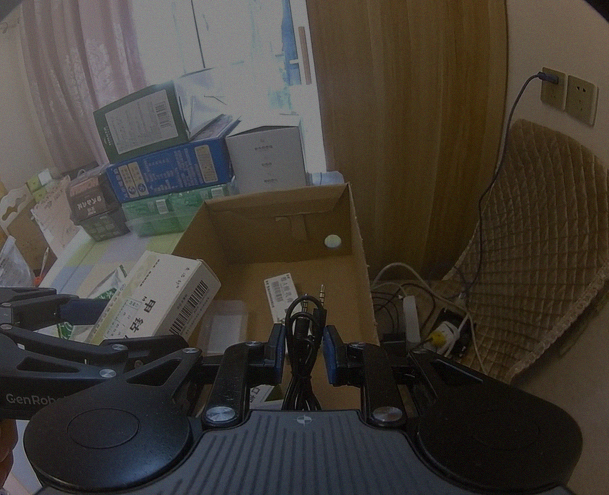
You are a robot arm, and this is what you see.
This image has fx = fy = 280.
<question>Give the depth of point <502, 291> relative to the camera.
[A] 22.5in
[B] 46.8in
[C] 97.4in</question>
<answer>A</answer>
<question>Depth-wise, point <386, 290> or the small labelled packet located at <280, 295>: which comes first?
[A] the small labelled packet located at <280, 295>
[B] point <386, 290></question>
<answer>A</answer>
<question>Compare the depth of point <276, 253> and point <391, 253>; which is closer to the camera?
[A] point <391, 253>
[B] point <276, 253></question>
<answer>B</answer>
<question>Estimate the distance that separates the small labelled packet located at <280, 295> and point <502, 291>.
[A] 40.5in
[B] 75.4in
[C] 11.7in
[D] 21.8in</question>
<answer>D</answer>
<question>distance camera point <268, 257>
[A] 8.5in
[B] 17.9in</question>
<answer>B</answer>
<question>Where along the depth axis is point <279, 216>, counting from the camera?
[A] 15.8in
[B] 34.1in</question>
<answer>A</answer>
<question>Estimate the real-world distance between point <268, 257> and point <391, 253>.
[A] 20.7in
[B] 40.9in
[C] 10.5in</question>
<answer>A</answer>
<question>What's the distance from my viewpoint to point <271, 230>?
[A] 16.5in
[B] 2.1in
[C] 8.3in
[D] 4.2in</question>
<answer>A</answer>
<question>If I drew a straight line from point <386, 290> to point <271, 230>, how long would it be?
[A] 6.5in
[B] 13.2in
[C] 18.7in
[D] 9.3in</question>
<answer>C</answer>
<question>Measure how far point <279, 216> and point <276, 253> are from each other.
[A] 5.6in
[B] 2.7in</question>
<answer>B</answer>
